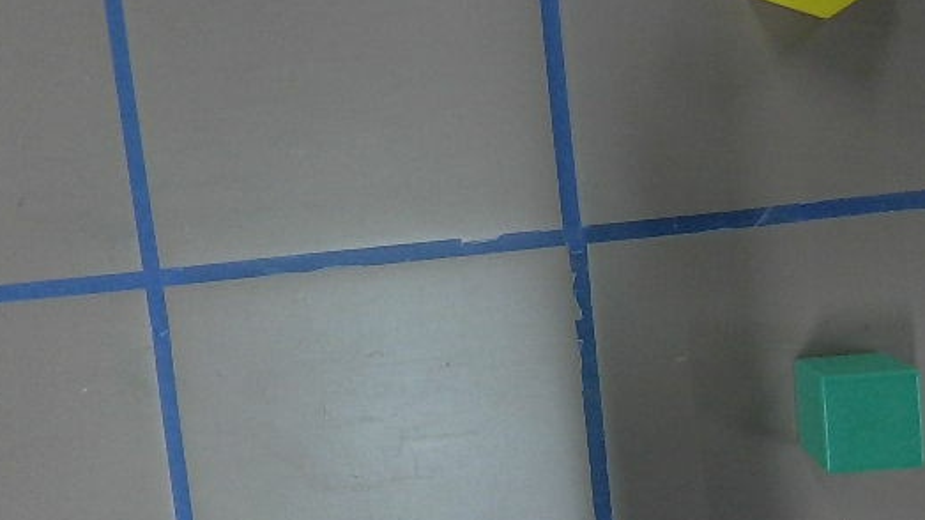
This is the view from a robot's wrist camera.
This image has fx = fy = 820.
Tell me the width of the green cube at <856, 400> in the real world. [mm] 63 millimeters
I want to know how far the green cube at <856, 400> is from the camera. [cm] 40.6 centimeters
